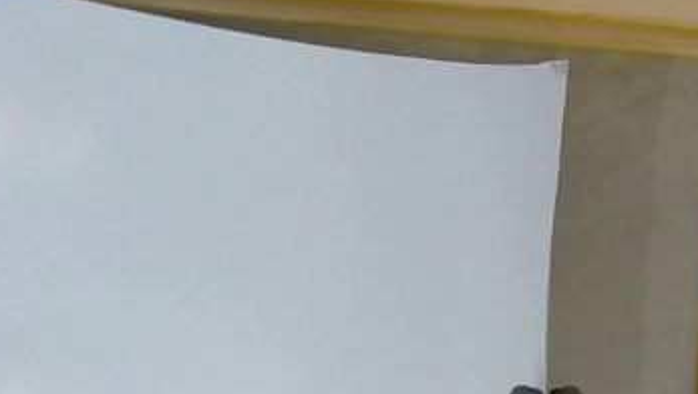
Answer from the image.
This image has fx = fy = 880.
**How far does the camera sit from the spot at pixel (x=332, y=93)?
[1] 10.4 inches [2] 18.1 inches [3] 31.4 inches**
[1] 10.4 inches

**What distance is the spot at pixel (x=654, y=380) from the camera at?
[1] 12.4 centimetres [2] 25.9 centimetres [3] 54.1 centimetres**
[2] 25.9 centimetres

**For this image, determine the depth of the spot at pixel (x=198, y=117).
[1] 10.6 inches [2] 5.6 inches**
[1] 10.6 inches

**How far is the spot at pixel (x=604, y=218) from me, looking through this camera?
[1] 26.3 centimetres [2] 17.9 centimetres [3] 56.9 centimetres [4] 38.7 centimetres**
[1] 26.3 centimetres

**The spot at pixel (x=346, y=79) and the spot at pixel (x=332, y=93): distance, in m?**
0.006 metres

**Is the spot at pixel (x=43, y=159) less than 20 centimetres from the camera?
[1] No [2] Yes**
[1] No

